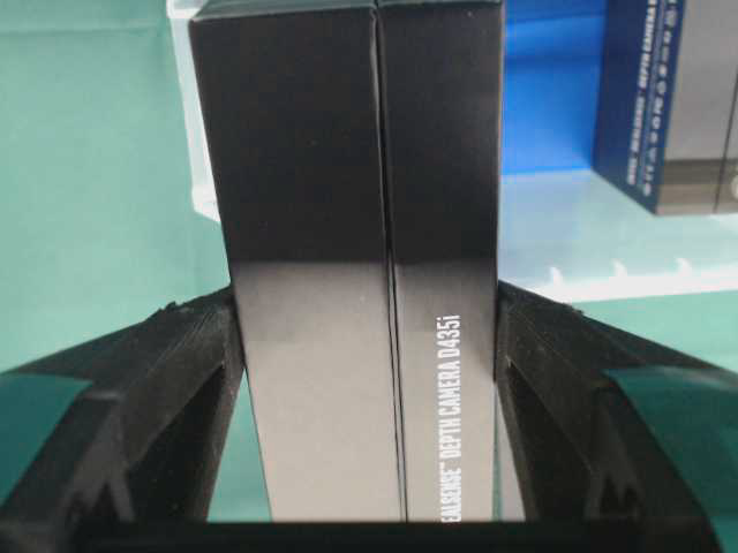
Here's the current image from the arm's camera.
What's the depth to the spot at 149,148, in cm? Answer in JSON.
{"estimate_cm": 44.7}
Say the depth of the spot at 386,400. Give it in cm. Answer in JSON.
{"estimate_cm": 15.6}
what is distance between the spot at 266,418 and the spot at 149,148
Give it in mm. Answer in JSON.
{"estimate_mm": 326}
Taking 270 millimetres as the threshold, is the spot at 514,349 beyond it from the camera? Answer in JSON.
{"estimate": false}
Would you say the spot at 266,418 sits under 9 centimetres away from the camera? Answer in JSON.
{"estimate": false}
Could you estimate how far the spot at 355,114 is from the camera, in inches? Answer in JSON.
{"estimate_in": 5.1}
